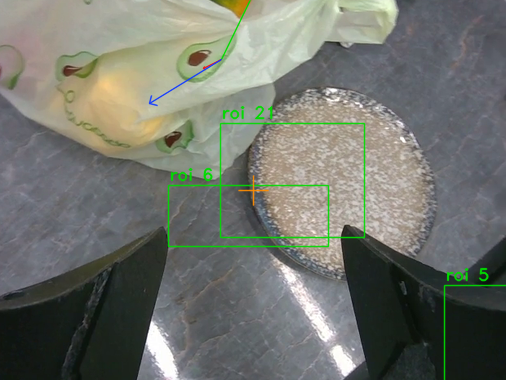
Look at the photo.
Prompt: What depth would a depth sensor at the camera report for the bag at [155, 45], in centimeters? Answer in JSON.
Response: {"value_cm": 27.4}

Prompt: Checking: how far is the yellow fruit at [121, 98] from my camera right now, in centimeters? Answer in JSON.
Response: {"value_cm": 28.7}

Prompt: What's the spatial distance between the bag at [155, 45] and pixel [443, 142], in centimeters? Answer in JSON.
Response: {"value_cm": 45.8}

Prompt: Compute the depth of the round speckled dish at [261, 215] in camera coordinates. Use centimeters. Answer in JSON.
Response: {"value_cm": 39.2}

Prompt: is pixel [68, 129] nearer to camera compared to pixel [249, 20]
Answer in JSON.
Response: {"value": false}

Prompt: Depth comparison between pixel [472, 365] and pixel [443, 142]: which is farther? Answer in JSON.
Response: {"value": "pixel [443, 142]"}

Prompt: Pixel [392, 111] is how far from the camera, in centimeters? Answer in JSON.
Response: {"value_cm": 50.4}

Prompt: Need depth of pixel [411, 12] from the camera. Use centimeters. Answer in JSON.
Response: {"value_cm": 57.5}

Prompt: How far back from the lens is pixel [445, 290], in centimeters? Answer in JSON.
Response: {"value_cm": 7.9}

